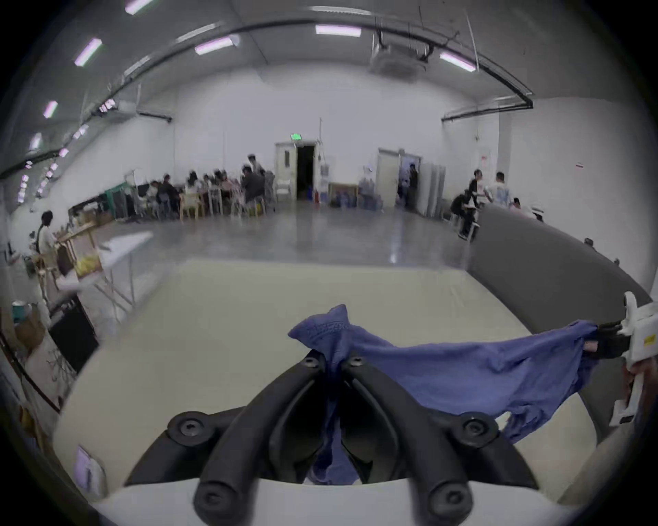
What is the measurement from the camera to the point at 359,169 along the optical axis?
20.263 ft

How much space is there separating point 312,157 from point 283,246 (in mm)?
4726

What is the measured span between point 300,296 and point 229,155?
7.120 meters

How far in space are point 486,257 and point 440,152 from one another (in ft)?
23.383

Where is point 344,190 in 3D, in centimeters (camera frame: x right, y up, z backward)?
(49.7, 237.6, -606.4)

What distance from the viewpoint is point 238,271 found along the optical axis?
104.5 centimetres

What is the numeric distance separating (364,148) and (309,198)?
2620mm

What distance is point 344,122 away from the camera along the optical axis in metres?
5.425

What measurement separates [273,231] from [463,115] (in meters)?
6.794

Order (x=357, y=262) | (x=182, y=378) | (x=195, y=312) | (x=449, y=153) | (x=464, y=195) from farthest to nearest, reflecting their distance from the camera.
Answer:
(x=449, y=153)
(x=464, y=195)
(x=357, y=262)
(x=195, y=312)
(x=182, y=378)

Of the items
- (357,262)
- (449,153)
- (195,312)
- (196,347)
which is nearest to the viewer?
(196,347)

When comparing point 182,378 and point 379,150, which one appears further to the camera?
point 379,150

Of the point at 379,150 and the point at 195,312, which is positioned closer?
the point at 195,312

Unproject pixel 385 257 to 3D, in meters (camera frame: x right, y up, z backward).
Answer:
(0.786, 0.085, -2.664)

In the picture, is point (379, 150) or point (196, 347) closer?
point (196, 347)

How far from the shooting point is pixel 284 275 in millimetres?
1037

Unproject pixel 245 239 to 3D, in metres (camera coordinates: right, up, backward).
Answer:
(-1.377, 0.397, -2.995)

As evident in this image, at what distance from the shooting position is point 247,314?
29.13 inches

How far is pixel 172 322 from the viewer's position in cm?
61.7

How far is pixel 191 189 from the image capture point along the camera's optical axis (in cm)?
369.1

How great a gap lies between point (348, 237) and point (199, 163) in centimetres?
655.5

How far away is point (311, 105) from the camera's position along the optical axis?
5093 mm

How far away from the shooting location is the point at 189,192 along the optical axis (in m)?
3.691
